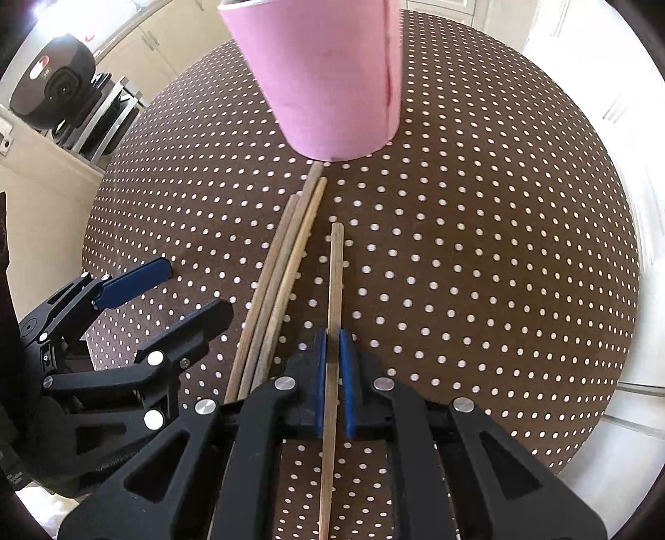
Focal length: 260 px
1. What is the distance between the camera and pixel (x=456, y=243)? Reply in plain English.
144 millimetres from the camera.
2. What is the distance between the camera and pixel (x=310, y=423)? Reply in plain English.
70 millimetres from the camera.
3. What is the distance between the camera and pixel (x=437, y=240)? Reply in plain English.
146 millimetres from the camera.
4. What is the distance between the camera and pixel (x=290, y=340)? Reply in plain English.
147 millimetres from the camera.
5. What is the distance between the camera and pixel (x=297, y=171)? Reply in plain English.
171 millimetres from the camera.
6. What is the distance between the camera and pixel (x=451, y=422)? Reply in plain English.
66 millimetres from the camera.
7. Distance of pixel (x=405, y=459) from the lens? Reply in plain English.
About 52 millimetres from the camera.
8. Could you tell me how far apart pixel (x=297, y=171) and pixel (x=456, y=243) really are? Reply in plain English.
Looks like 117 millimetres.
